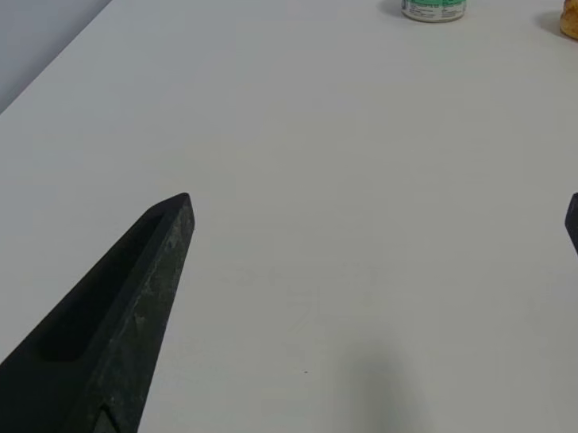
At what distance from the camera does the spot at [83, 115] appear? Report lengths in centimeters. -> 40.2
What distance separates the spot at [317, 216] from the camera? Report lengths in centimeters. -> 28.6
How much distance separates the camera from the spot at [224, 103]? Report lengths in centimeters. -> 39.5
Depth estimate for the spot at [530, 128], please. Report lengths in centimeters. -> 33.3
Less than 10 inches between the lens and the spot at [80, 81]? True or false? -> false
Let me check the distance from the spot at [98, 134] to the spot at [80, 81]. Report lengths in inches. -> 3.9
